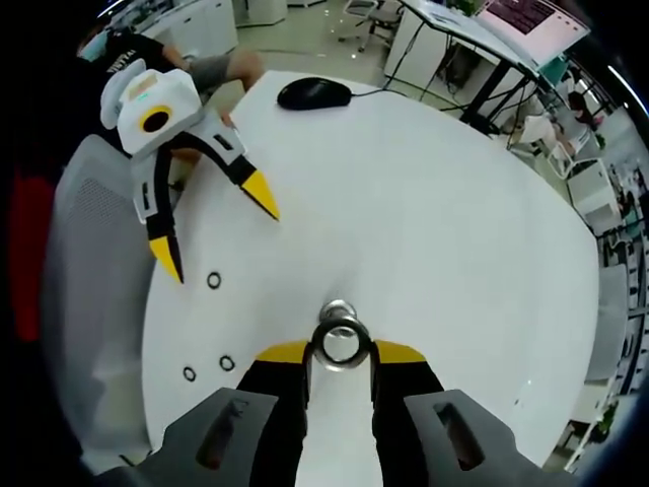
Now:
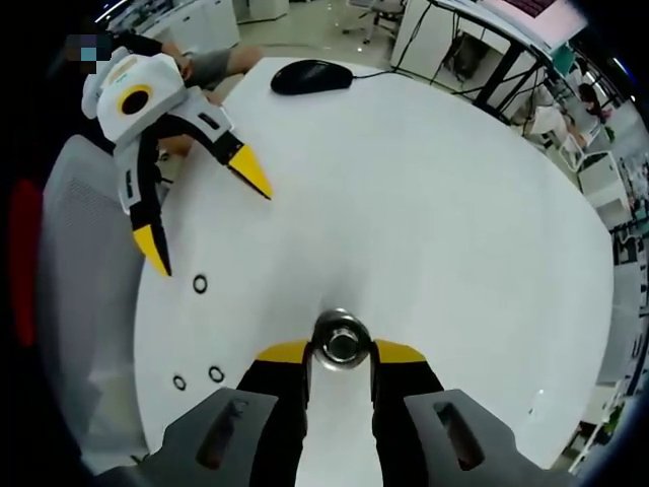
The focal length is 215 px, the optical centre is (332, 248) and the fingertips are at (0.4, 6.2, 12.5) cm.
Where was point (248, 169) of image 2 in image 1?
[259, 192]
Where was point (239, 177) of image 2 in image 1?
[250, 198]
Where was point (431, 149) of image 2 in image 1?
[421, 165]
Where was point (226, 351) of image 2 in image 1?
[235, 343]
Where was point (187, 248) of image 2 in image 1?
[197, 255]
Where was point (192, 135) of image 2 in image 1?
[206, 153]
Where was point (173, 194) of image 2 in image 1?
[184, 203]
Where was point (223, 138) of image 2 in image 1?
[237, 161]
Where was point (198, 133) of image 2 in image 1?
[212, 153]
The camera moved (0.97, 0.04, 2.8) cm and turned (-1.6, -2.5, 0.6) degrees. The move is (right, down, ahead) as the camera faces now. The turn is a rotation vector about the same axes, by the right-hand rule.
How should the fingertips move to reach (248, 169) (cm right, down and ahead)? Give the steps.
In image 1: (259, 192)
Lens distortion: too large to triangulate
Depth ≈ 15.4 cm
Right of the camera ≈ -6.6 cm
Down from the camera ≈ -6.2 cm
Offset = (right, down, depth) − fingertips = (-6.6, -6.2, 15.4) − (0.4, 6.2, 12.5) = (-7.0, -12.4, 2.9) cm
Would the fingertips close on that exact spot? no
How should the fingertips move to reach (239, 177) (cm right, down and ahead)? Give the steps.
In image 1: (250, 198)
Lens distortion: too large to triangulate
Depth ≈ 16.1 cm
Right of the camera ≈ -7.7 cm
Down from the camera ≈ -5.9 cm
Offset = (right, down, depth) − fingertips = (-7.7, -5.9, 16.1) − (0.4, 6.2, 12.5) = (-8.1, -12.1, 3.6) cm
Would the fingertips close on that exact spot? no
